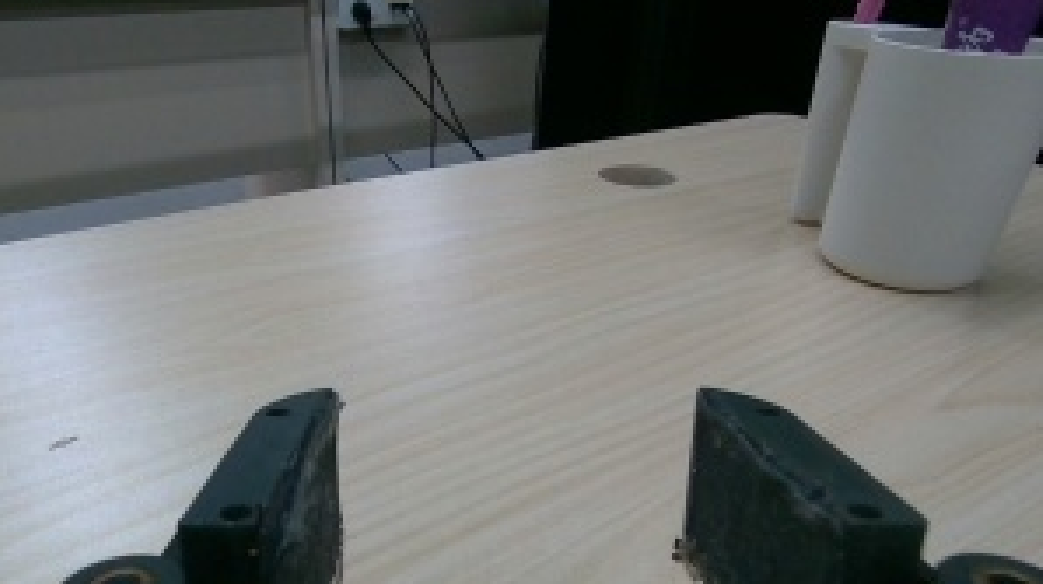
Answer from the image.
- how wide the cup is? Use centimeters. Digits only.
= 10.1
